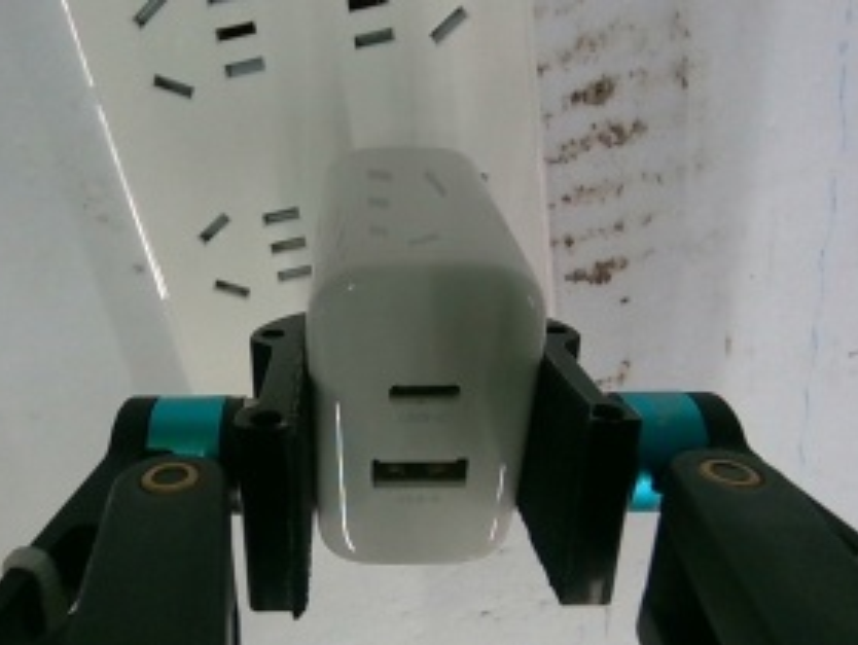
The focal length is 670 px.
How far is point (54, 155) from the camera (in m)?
0.160
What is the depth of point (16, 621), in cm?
6.5
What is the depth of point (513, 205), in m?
0.141
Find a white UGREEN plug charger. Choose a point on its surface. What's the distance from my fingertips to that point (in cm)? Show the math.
Where the fingertips would meet: at (395, 408), depth ~ 11.2 cm
White UGREEN plug charger: at (427, 316), depth ~ 8.7 cm
Forward = object depth - fingertip depth = 8.7 - 11.2 = -2.5 cm
Right of the fingertips ~ 0.2 cm
Down from the fingertips ~ -1.3 cm
Distance = sqrt(forward**2 + right**2 + down**2) = sqrt((-2.5)**2 + 0.2**2 + (-1.3)**2) = 2.8 cm
